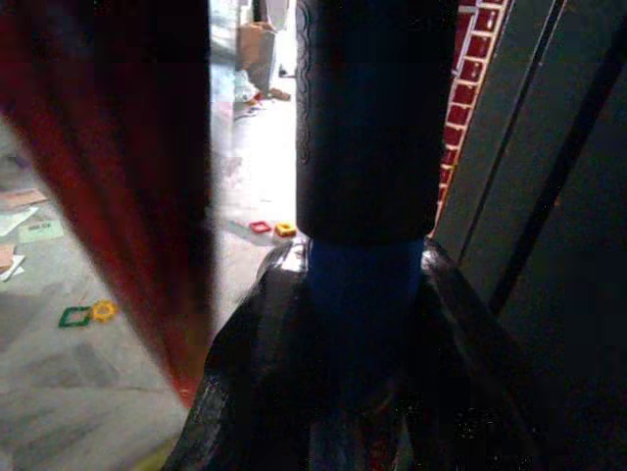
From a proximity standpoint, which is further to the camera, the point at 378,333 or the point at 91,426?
the point at 91,426

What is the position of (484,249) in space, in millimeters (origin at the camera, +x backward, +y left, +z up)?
(-418, -180, -19)

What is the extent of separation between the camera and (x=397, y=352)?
7.1cm

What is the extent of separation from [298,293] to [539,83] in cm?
34.3

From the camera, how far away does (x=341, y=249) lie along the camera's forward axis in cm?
6.4

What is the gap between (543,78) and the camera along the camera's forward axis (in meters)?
0.32

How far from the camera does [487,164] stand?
0.37m

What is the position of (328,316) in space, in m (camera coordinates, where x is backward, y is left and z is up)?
(-0.068, -0.003, -0.014)

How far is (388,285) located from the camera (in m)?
0.07

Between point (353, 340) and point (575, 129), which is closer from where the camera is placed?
point (353, 340)

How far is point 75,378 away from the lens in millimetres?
953

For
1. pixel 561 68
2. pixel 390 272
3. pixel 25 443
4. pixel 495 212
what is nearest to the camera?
pixel 390 272

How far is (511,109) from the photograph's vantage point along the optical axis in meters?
0.34

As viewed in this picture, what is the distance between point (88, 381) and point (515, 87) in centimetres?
104.7

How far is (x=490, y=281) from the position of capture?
44.1 centimetres

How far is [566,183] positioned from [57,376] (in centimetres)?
109.1

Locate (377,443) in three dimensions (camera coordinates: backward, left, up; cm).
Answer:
(-8.0, -1.3, -4.2)

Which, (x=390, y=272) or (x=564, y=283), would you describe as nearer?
(x=390, y=272)

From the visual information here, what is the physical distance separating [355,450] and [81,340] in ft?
3.84

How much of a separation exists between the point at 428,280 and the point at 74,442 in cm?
101.1

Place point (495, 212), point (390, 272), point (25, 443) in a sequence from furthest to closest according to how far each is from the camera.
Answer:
point (25, 443)
point (495, 212)
point (390, 272)

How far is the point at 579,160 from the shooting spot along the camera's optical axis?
35.1 centimetres
